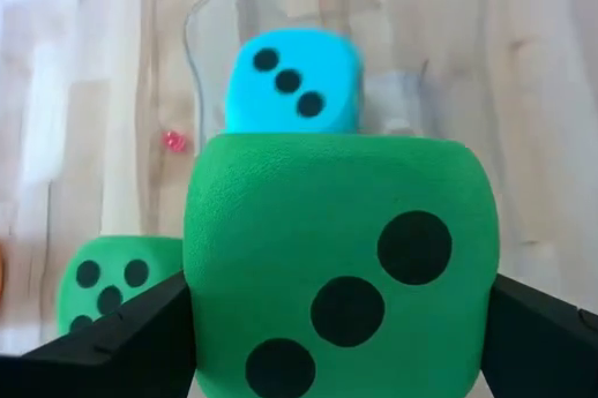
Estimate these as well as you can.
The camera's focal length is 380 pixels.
**What side-to-side motion aligns the claw with the bright green die near (120, 264)? I need it in inches.**
4.7 to the left

**how far do I still have to push forward to be even with the bright green die near (120, 264)
I need it in inches. Digits only.**
4.0

